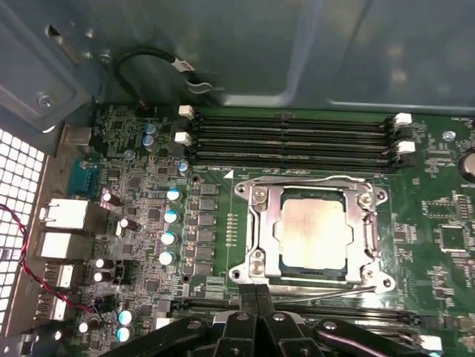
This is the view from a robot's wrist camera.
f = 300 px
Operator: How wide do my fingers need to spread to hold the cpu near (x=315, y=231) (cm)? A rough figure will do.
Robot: roughly 5 cm
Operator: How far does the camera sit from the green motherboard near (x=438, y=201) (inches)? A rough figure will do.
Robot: About 8 in.
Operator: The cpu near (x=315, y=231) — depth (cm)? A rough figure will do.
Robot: It's 18 cm away.
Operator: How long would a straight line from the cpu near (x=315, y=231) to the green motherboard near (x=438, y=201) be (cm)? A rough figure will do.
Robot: approx 9 cm
